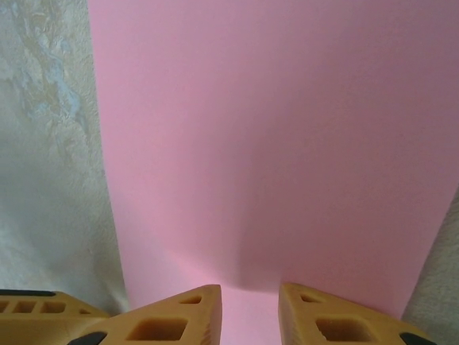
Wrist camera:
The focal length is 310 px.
(1) Straight-line distance, gripper fingertips to the pink sheet at 289,136? In centimeters, please. Roughly is fine. Return JSON.
Solution: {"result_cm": 5}
